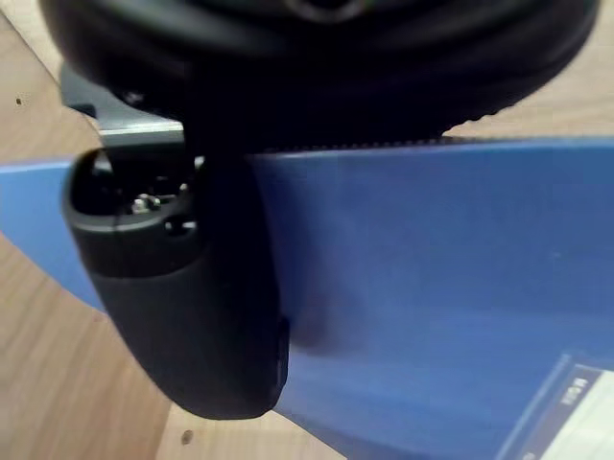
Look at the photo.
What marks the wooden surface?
Wood grain and dark knots

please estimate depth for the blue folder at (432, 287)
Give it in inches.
Around 3 inches

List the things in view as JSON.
["black gripper", "flat blue folder-like item", "white label", "wooden surface"]

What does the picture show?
A black gripper is close to a flat blue item, possibly a folder, with a white label, above a wooden surface.

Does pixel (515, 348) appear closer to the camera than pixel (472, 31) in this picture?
No

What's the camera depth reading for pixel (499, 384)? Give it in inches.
Around 4 inches

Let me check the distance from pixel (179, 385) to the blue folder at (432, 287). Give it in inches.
Around 3 inches

